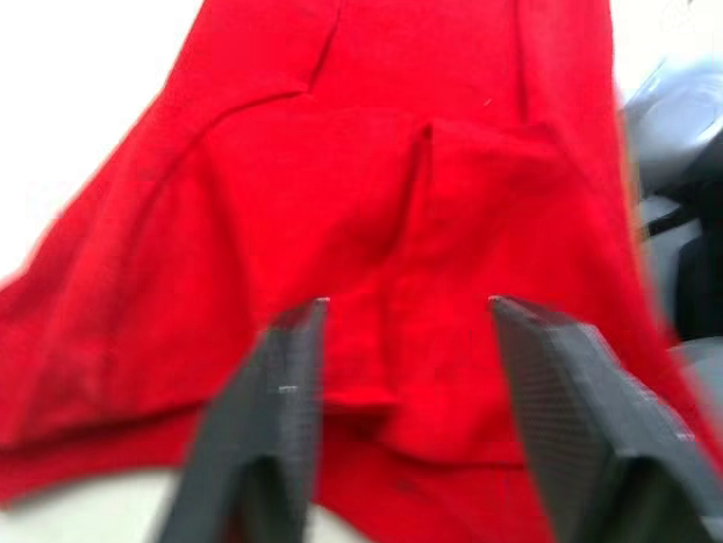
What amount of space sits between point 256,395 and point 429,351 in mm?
65

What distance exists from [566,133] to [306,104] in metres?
0.09

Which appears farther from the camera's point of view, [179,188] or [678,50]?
[678,50]

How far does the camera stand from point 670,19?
0.820ft

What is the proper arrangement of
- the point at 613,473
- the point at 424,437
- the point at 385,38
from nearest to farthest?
the point at 613,473 < the point at 424,437 < the point at 385,38

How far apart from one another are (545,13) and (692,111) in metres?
0.09

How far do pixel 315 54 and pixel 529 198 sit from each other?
9.8cm

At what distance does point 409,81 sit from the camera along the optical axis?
0.580 feet

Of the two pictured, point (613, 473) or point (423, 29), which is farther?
point (423, 29)

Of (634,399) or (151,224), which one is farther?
(151,224)

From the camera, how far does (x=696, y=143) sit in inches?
8.46

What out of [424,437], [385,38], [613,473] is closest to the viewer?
[613,473]

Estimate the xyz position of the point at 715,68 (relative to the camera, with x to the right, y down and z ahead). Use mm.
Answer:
(183, -105, 234)

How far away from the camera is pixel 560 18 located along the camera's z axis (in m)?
0.21

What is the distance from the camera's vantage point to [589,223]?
142mm

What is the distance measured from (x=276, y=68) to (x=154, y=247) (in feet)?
0.28

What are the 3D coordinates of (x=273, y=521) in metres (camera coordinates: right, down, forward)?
(-0.012, 0.034, 0.062)

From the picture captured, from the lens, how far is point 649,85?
0.749ft

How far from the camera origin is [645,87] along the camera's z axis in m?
0.23

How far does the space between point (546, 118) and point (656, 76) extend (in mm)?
116

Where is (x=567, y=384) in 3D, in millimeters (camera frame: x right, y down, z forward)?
(30, 16, 65)

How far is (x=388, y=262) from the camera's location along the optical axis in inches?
5.24

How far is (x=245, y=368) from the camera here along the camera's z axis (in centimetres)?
7.1
